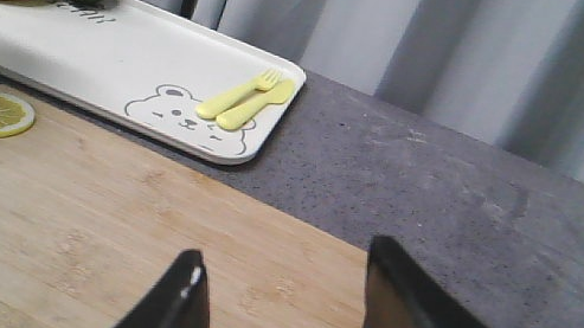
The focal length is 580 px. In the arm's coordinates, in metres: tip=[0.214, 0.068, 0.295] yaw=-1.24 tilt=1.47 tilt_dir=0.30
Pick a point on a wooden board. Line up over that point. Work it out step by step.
Wooden board: pixel (40, 230)
Where the gripper would land: below the picture
Gap right in the picture ≈ -0.106 m
Gap up in the picture ≈ 0.189 m
Picture right, in the arm's axes = (cos(yaw), sin(yaw)) = (cos(-1.24), sin(-1.24)) = (0.325, -0.946)
Picture up, in the arm's axes = (-sin(yaw), cos(yaw)) = (0.946, 0.325)
Move = gap right × picture right + gap up × picture up = -0.106 × (0.325, -0.946) + 0.189 × (0.946, 0.325) = (0.144, 0.162) m
Target = tip + move = (0.214, 0.068) + (0.144, 0.162) = (0.358, 0.230) m
Length of the move = √(0.144² + 0.162²) = 0.217 m
Lined up to begin with (within 0.02 m)? 0.217 ≥ 0.02, so no
